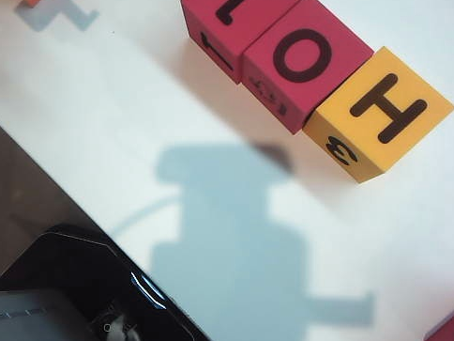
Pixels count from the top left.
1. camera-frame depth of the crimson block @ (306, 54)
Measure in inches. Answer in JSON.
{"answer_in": 9.3}
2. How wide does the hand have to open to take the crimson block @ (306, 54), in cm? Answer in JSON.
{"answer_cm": 6.4}
